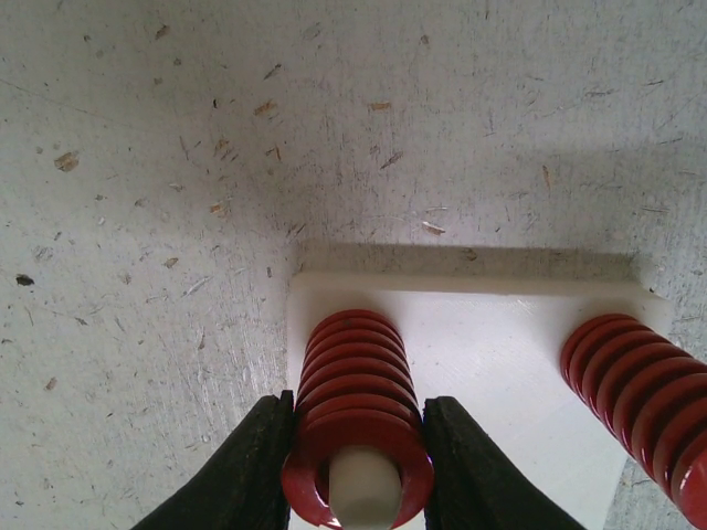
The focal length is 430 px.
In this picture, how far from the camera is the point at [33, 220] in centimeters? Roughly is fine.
around 13 cm
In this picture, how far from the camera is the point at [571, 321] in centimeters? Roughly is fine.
around 13 cm
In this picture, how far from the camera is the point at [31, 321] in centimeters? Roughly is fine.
around 14 cm
